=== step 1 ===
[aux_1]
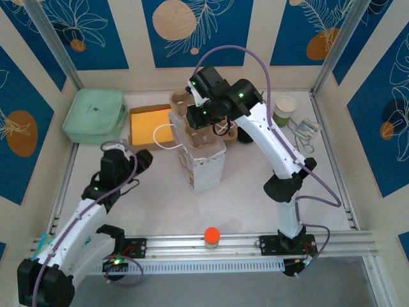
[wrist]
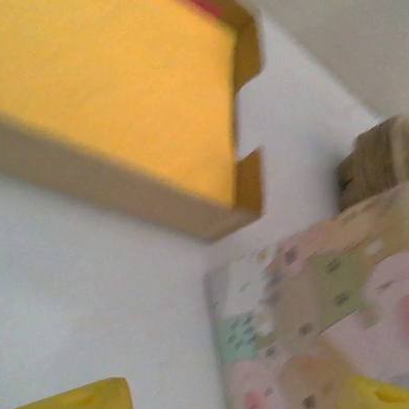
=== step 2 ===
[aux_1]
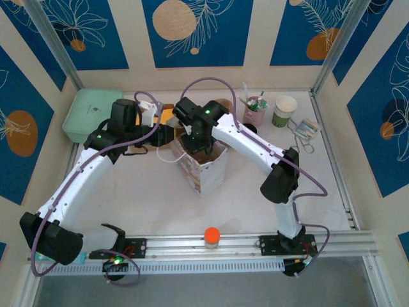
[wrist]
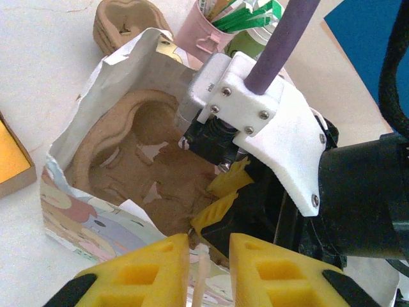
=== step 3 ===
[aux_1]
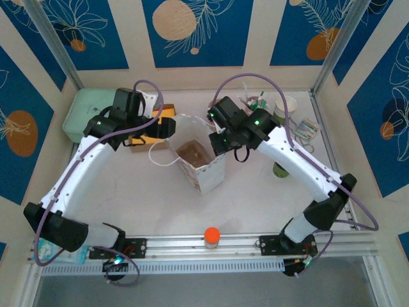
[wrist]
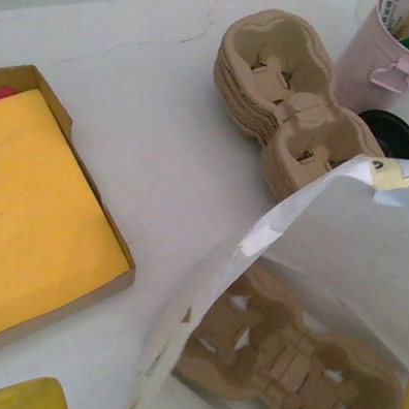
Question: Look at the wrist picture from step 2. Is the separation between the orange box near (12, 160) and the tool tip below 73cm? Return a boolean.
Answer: True

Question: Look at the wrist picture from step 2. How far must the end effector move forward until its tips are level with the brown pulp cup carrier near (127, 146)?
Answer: 11.9cm.

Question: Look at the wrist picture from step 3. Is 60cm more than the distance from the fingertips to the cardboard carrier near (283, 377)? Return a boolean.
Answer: True

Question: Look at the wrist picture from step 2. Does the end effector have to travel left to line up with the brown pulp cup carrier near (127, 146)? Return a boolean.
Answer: True

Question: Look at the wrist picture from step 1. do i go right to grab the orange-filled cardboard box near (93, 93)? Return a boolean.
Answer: False

